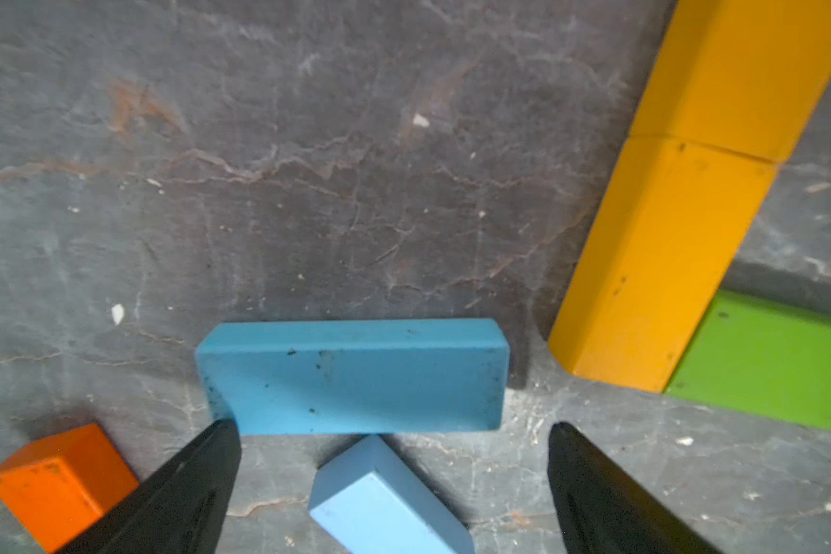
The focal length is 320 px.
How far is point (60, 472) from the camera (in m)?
0.100
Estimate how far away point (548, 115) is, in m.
0.083
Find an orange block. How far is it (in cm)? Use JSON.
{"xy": [64, 479], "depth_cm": 10.0}
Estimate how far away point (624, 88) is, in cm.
8.2
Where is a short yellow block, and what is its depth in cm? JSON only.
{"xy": [686, 192], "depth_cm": 7.5}
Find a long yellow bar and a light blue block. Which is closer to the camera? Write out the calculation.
Long yellow bar: at (753, 42), depth ≈ 6.7 cm
Light blue block: at (323, 375), depth ≈ 9.0 cm
Compare the depths: 6.7 < 9.0
Answer: long yellow bar
